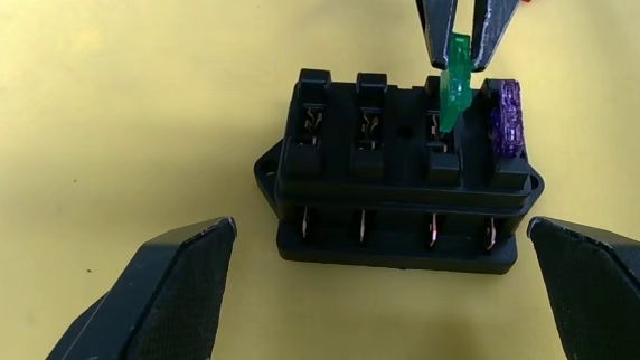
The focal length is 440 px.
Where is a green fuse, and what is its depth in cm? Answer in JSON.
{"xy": [455, 84], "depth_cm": 9.5}
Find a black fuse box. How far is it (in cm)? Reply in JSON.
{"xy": [402, 170], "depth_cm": 10.5}
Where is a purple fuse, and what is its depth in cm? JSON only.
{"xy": [505, 119], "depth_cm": 10.2}
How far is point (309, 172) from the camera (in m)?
0.104
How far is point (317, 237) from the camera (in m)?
0.115
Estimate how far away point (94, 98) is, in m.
0.150
